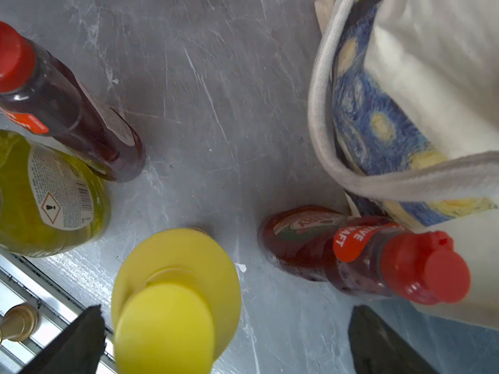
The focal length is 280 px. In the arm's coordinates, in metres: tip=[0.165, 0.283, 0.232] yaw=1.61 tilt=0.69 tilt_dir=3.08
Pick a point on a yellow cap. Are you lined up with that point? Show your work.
Yellow cap: at (169, 342)
Spot straight below the gripper: (226, 311)
Gap right in the picture ≈ -0.018 m
Gap up in the picture ≈ 0.001 m
Picture right, in the arm's axes = (cos(yaw), sin(yaw)) = (cos(1.61), sin(1.61)) = (-0.039, 0.999)
Picture up, in the arm's axes = (-sin(yaw), cos(yaw)) = (-0.999, -0.039)
Move = gap right · picture right + gap up · picture up = -0.018 · (-0.039, 0.999) + 0.001 · (-0.999, -0.039) = (0.000, -0.018) m
Target = tip + move = (0.165, 0.283) + (0.000, -0.018) = (0.165, 0.265) m
Distance to move = √(0.000² + (-0.018)²) = 0.018 m
Lined up (within 0.02 m)? 0.018 < 0.02, so yes
